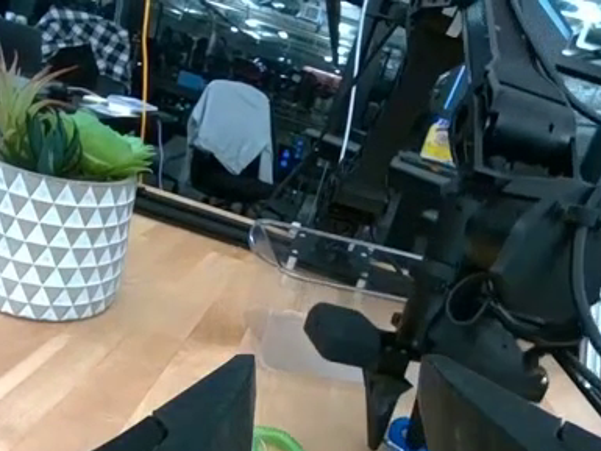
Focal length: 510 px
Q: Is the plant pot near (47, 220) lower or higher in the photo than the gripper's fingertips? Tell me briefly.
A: The plant pot near (47, 220) is higher in the photo.
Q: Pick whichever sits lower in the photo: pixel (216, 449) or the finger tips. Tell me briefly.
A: In the photo, pixel (216, 449) appears lower than the finger tips.
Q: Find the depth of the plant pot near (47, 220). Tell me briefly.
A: Roughly 0.394 m.
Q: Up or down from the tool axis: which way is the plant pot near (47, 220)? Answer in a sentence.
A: Move down.
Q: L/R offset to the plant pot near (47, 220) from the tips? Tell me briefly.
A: Something like 0.195 m to the left.
